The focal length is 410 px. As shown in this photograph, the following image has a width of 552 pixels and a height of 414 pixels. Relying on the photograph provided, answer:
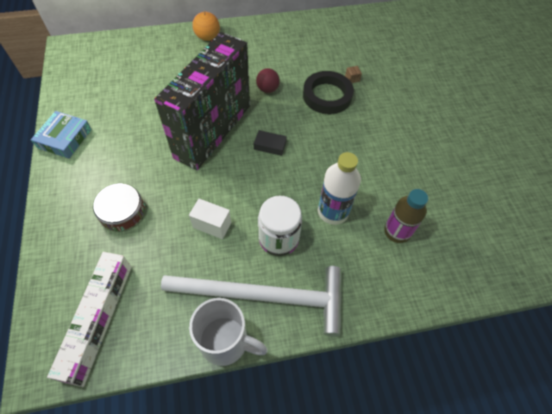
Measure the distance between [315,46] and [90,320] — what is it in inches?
31.04

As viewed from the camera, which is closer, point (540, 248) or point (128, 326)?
point (128, 326)

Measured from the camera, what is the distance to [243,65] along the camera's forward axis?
785mm

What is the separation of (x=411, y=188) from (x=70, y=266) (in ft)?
2.113

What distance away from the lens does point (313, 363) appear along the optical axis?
1503 mm

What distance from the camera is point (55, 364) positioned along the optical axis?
578 mm

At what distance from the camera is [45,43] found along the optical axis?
206.1 cm

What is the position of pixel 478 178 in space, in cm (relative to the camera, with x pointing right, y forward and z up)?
(40.5, 81.7, 5.6)

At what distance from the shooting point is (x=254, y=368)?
4.884 feet

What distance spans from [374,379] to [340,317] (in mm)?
979

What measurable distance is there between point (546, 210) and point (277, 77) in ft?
1.972

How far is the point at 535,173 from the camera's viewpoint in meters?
0.826

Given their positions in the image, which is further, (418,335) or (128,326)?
(418,335)

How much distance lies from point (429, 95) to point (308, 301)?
1.883 feet

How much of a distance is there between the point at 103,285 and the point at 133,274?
6.5cm

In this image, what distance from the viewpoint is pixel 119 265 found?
656 mm

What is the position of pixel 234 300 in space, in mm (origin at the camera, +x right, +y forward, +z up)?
(-70, 679, -156)

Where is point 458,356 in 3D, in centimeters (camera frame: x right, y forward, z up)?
(68.3, 152.7, -56.0)

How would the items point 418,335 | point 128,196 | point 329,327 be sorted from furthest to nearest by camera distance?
1. point 418,335
2. point 128,196
3. point 329,327

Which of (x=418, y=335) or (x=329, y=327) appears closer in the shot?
(x=329, y=327)

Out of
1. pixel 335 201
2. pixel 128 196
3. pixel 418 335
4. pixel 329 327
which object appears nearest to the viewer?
pixel 329 327

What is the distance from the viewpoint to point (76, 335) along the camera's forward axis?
599mm

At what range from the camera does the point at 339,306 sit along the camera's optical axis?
656 mm
